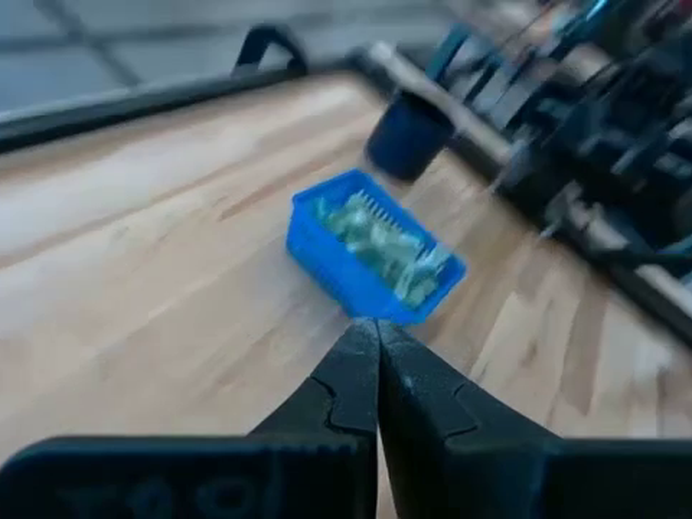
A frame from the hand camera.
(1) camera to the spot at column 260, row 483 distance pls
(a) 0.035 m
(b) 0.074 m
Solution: a
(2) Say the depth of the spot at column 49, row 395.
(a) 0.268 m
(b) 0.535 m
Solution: a
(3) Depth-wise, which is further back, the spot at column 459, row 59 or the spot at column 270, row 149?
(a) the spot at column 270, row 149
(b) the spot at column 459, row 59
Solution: b
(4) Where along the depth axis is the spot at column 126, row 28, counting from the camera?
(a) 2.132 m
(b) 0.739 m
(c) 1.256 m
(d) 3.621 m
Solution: a
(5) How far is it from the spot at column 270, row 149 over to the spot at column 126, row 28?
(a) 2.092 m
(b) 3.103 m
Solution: a
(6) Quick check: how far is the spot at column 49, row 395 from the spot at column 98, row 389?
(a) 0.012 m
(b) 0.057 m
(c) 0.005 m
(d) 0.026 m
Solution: d
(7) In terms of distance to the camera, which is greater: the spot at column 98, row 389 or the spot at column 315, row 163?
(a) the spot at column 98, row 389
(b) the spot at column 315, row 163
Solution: b
